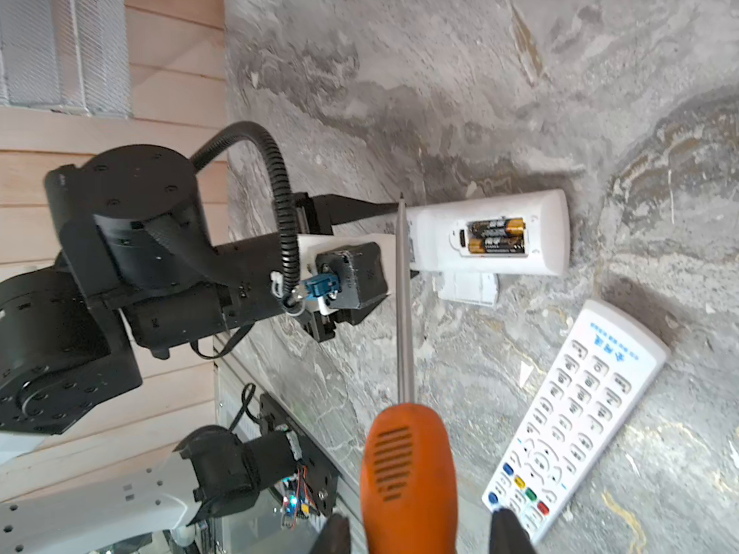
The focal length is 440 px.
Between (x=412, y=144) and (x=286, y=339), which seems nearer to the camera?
(x=412, y=144)

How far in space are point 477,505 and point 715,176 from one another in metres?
0.285

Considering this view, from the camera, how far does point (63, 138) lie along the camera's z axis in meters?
0.643

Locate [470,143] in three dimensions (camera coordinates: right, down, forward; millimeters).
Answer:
(75, -91, 319)

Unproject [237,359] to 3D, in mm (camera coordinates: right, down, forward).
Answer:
(-216, 130, 760)

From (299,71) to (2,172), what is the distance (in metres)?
0.417

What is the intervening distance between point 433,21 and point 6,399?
1.165 ft

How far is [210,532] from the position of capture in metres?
1.016

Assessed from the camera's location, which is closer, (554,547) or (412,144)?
(554,547)

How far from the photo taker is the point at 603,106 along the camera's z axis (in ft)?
0.787

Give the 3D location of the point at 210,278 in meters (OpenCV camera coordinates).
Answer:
(-0.097, 0.002, 0.286)

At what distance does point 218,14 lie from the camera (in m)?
0.701

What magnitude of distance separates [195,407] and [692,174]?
0.872 meters

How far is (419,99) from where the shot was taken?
1.165 feet

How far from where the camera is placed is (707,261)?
0.206 meters

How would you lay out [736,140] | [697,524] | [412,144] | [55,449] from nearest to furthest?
[736,140] < [697,524] < [412,144] < [55,449]

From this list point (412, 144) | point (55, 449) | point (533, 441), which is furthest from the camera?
point (55, 449)

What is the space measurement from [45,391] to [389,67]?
1.060 feet

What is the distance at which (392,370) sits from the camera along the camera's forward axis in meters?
0.425

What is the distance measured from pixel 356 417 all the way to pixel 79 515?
0.878ft

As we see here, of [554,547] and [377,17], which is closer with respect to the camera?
[554,547]

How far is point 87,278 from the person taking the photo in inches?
9.96

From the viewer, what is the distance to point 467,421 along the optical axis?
0.353 metres
